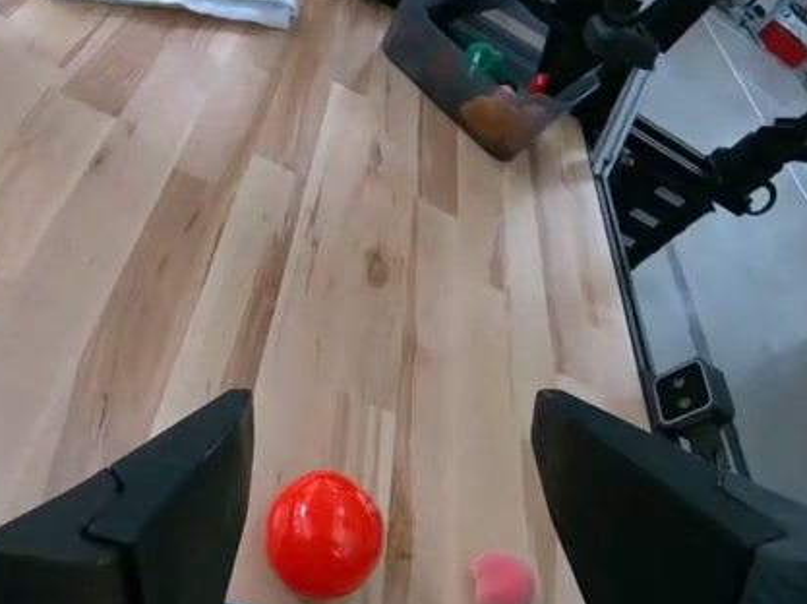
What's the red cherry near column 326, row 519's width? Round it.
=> approximately 5 cm
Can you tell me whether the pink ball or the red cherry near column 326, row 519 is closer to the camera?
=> the red cherry
